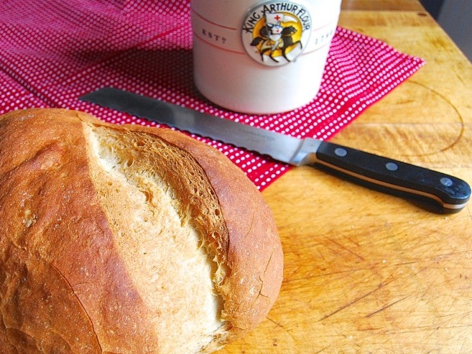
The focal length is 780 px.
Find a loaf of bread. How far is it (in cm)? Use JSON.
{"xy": [84, 249], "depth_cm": 47.3}
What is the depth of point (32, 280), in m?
0.469
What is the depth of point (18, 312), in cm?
46.7
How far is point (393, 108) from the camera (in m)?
0.735
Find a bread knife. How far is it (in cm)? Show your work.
Pixel: (300, 151)
Edge pixels: (83, 97), (469, 199)
Size in pixels = √((469 − 83)² + (199 − 97)²) = 399 px
Actual size ≈ 33.1 cm
Depth = focal length × actual size / size in pixels = 780 × 33.1 / 399 = 64.7 cm
